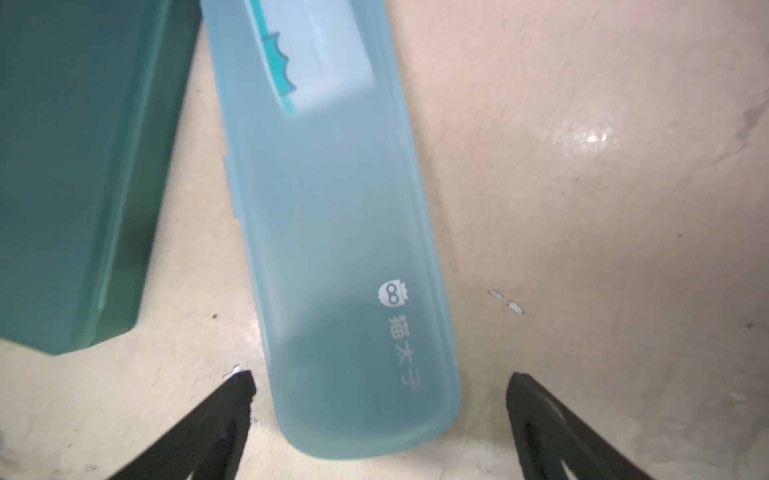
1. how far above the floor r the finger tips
25 mm
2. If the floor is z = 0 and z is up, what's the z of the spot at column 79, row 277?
24 mm
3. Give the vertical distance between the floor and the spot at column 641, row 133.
0 mm
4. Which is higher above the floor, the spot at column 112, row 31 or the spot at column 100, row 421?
the spot at column 112, row 31
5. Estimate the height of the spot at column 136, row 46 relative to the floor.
25 mm
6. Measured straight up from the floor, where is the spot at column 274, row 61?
17 mm
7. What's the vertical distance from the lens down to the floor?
121 mm
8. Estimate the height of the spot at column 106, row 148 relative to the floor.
25 mm
